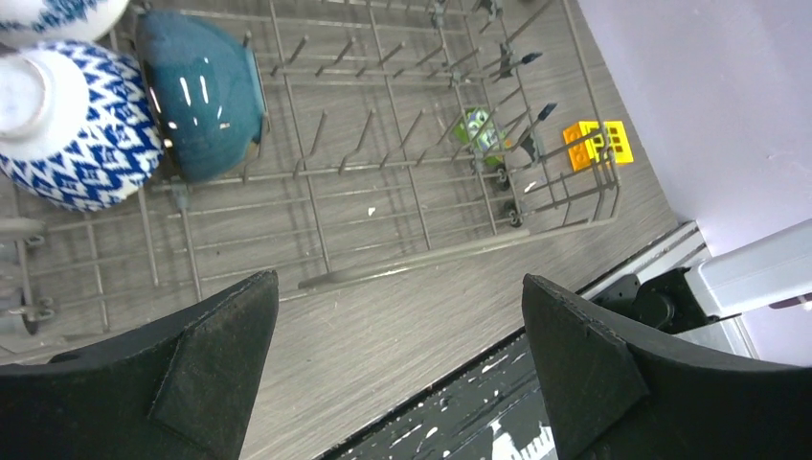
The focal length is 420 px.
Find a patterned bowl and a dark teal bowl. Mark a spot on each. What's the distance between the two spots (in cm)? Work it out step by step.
Patterned bowl: pixel (79, 141), depth ≈ 24.4 cm
Dark teal bowl: pixel (198, 66), depth ≈ 26.1 cm
Gap across the image ≈ 8.1 cm
Depth gap = 26.1 - 24.4 = 1.7 cm
Distance = √(gap across the image² + depth gap²) = √(8.1² + 1.7²) = 8.3 cm
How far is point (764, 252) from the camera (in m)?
0.37
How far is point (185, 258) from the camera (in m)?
0.35
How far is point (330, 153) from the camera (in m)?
0.44
